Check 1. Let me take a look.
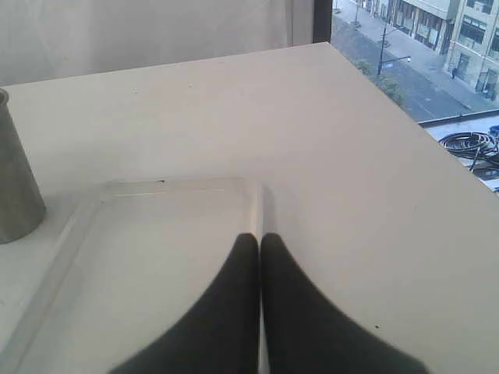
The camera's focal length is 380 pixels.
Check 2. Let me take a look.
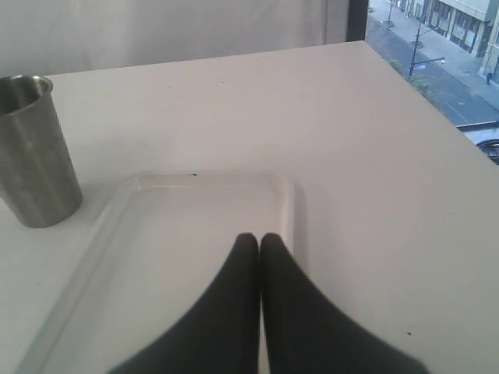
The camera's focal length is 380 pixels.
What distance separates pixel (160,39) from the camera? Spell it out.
seventy-six centimetres

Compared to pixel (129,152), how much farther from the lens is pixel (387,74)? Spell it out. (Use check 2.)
sixteen centimetres

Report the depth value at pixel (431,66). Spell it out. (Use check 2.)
two hundred seventeen centimetres

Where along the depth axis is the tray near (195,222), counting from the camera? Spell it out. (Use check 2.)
thirty-seven centimetres

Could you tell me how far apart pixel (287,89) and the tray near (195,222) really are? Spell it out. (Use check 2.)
thirty-two centimetres

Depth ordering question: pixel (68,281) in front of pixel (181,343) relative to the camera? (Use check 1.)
no

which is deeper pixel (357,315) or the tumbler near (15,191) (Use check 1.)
the tumbler near (15,191)

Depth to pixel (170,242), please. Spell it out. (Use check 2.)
thirty-five centimetres

